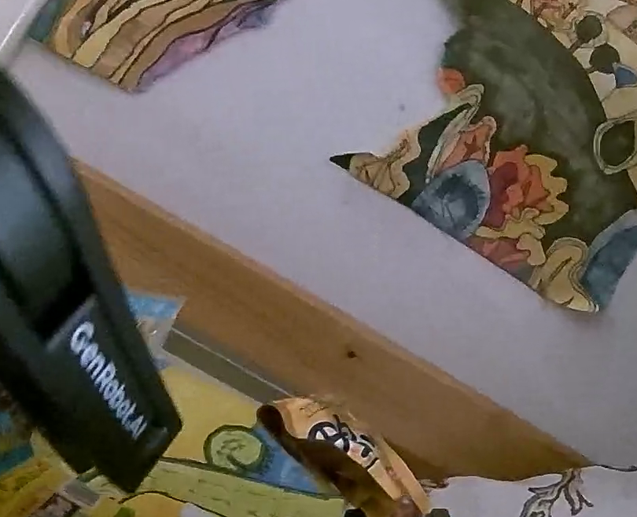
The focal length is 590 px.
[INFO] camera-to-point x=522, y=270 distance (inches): 16.7
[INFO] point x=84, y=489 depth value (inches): 8.6
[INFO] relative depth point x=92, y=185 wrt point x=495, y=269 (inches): -2.3
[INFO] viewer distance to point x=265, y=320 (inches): 14.1
